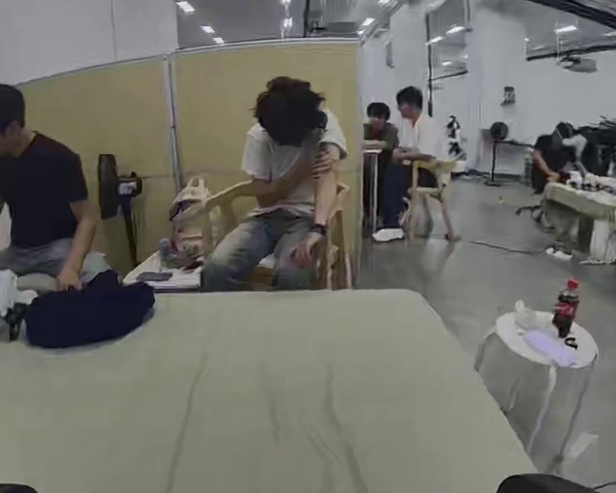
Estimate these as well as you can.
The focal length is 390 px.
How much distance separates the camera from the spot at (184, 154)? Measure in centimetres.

205.9 cm.

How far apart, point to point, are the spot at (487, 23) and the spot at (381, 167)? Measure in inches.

215.2 in.

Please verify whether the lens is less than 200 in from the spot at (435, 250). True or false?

True.

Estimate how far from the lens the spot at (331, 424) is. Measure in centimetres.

64.5 cm.

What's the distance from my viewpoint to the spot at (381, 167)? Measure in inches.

133.1 in.

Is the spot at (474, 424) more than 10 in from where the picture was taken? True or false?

True.

